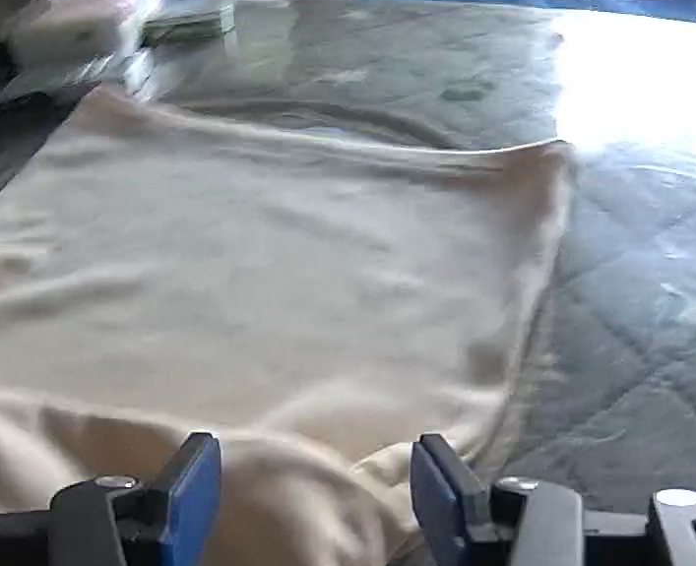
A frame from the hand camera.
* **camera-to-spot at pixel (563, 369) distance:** 9.6 inches
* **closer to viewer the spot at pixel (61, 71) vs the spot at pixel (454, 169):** the spot at pixel (454, 169)
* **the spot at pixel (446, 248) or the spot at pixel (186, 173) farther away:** the spot at pixel (186, 173)
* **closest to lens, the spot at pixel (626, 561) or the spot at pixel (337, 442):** the spot at pixel (626, 561)
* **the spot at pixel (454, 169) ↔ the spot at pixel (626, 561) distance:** 10.6 inches
